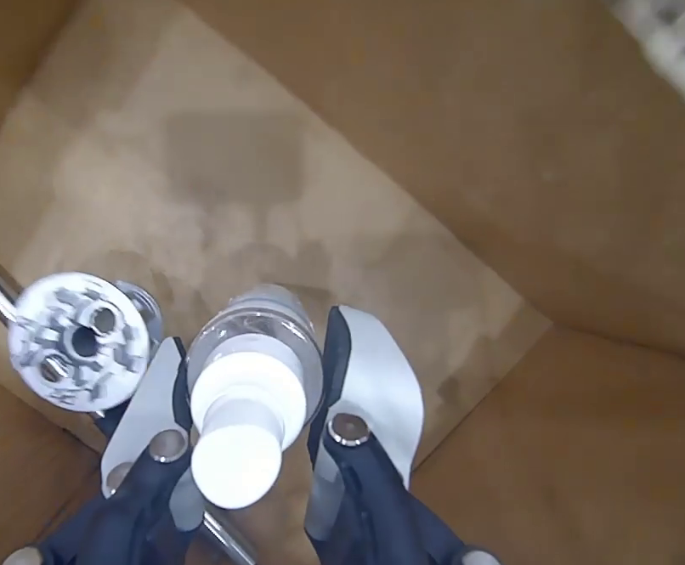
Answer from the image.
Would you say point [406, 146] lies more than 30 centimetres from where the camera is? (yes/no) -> No.
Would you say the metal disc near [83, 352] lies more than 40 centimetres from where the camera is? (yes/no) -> No.
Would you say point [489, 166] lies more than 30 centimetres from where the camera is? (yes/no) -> No.
